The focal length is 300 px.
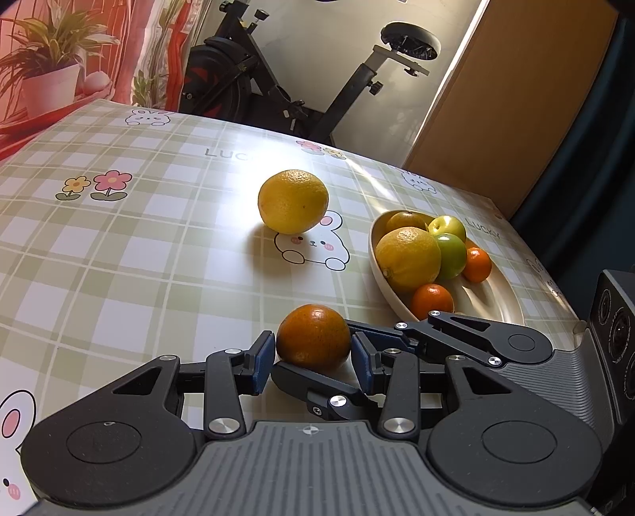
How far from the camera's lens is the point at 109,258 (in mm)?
172

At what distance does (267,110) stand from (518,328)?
1061mm

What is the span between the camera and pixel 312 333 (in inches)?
5.39

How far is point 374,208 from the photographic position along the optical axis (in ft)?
1.122

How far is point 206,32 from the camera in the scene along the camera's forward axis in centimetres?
98.4

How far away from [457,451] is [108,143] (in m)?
0.391

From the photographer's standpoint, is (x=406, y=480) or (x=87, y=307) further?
(x=87, y=307)

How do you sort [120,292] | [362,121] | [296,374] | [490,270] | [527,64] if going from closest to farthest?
[296,374], [120,292], [490,270], [527,64], [362,121]

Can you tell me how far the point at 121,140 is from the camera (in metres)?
0.276

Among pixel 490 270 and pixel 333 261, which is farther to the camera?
pixel 490 270

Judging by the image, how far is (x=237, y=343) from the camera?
168 mm

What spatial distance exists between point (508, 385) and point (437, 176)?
2.194 ft

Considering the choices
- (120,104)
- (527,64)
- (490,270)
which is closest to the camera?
(490,270)

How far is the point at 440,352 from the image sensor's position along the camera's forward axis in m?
0.145

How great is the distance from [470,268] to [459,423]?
0.267 metres

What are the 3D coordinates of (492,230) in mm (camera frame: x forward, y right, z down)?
(453, 320, -67)

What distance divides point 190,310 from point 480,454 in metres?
0.168

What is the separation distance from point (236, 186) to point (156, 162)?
9.5cm

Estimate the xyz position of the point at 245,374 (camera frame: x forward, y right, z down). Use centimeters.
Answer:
(9.8, -2.3, 3.7)

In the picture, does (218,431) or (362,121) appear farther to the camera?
(362,121)

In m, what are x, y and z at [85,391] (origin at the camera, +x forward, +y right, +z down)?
(0.112, -0.118, 0.064)

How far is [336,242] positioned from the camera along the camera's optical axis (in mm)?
269

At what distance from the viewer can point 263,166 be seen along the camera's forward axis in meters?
0.326
